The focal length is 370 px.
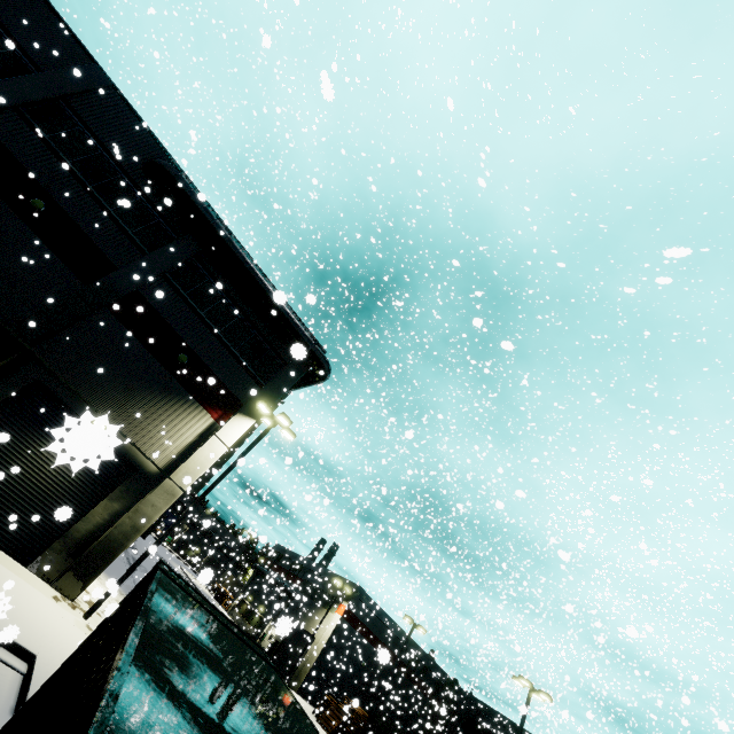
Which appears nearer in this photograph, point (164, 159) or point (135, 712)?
point (135, 712)

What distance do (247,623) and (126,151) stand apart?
177 ft

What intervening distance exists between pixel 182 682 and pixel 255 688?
143 centimetres

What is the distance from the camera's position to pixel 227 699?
6.73 feet

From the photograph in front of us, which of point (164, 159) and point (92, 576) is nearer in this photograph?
point (92, 576)

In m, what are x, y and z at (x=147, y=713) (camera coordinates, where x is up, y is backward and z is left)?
(-1.17, -1.23, 0.74)

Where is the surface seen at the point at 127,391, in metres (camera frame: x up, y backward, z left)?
(-1.04, -15.45, 10.07)

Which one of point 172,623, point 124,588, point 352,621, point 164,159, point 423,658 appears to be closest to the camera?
point 172,623

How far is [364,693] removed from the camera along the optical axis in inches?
1571

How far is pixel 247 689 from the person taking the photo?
258 cm

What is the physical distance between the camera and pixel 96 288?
15.2 m

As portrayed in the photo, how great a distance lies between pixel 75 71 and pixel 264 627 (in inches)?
2122

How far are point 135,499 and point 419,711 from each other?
4838 cm

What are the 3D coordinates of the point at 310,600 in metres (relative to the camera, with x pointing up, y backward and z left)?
(-28.38, -44.62, 6.90)

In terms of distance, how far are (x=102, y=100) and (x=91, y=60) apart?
1871 mm

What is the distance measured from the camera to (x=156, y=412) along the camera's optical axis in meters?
16.0

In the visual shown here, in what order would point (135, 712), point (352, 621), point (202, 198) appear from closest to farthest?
point (135, 712), point (202, 198), point (352, 621)

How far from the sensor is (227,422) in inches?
688

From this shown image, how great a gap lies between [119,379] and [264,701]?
16023 mm

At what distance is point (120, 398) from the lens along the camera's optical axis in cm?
1527

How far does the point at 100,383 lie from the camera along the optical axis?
14930mm

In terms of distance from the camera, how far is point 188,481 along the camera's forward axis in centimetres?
550

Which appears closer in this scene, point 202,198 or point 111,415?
point 202,198
